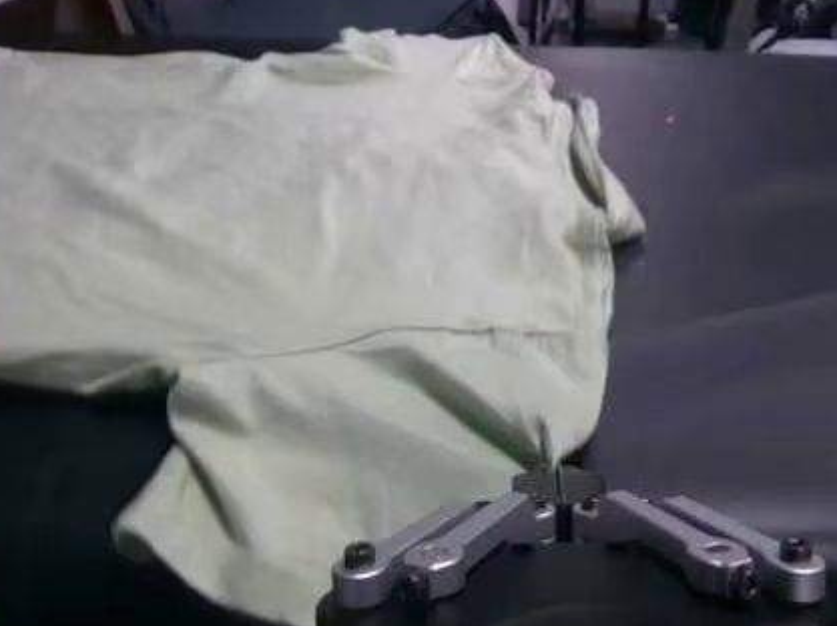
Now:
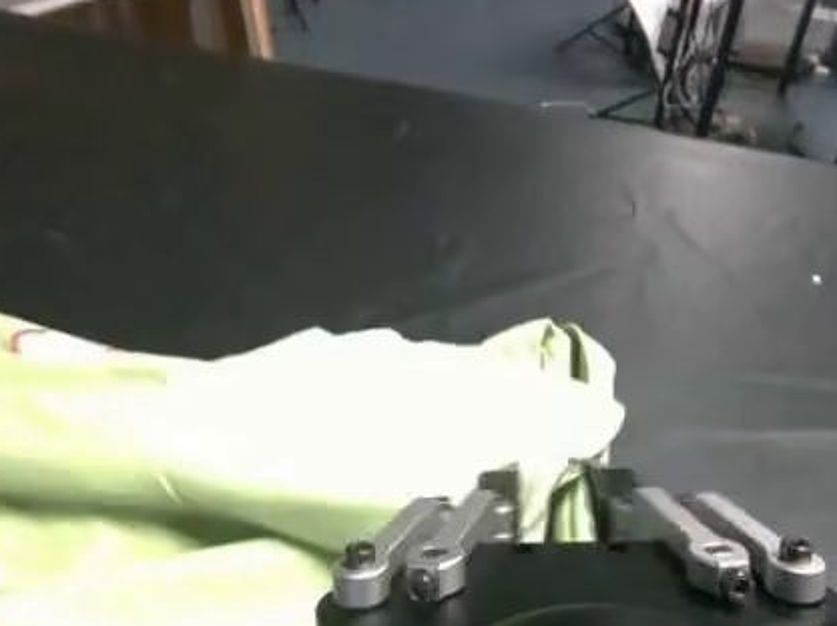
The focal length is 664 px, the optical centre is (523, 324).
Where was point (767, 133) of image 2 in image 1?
hidden
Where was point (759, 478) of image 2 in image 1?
[644, 229]
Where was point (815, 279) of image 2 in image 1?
[668, 119]
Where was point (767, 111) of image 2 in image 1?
hidden
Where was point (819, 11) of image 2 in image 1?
out of view
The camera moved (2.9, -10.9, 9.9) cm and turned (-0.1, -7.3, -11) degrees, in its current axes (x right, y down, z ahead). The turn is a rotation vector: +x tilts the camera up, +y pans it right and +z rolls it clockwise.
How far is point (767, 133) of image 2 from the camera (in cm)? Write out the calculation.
In image 1: hidden, so can't triangulate
Depth by eye ≈ 270.1 cm
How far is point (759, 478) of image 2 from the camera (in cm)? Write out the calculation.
In image 1: (644, 229)
Lens distortion: small
Without the rotation = (644, 229) rotated by (0.1, 7.3, 11) degrees = (750, 259)
Disparity in y = 259 − 478 = -219 px
Pixels from centre = 259 − 324 = -65 px
Depth = (focal length × move down − pixels from centre × move ahead) ÷ disparity = (664 × (-10.9) − (-65) × 9.9) ÷ (-219) = (-7237.6 − (-643.5)) ÷ (-219) = -6594.1 ÷ (-219) = 30.1 cm
